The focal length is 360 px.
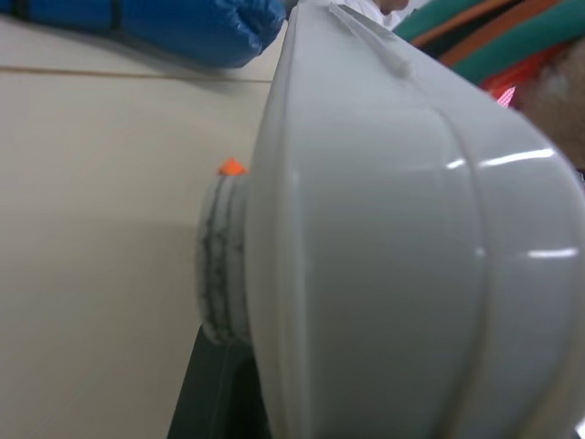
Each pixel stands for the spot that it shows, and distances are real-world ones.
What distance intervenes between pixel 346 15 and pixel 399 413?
9.3 cm

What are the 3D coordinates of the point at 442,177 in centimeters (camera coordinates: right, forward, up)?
(2.3, 5.5, 0.7)

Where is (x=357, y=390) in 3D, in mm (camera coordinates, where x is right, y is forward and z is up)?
(9, 50, -23)

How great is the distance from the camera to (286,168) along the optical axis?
2.25 inches

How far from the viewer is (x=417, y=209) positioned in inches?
2.09

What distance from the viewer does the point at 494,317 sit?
1.98 inches

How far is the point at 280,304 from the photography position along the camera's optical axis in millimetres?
51

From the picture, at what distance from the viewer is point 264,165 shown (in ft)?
0.206

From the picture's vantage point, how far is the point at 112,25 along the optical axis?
0.298 metres

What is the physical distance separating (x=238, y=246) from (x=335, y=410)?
0.093 feet

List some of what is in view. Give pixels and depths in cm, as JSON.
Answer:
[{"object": "box", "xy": [394, 255], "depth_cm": 5.2}]

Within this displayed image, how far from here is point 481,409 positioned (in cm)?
5.1

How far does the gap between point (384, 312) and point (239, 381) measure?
1.06 inches

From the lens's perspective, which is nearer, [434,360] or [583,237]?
[434,360]

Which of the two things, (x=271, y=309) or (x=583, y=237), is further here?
(x=583, y=237)

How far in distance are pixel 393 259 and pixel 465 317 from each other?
0.013 metres

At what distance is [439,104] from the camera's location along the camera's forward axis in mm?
64
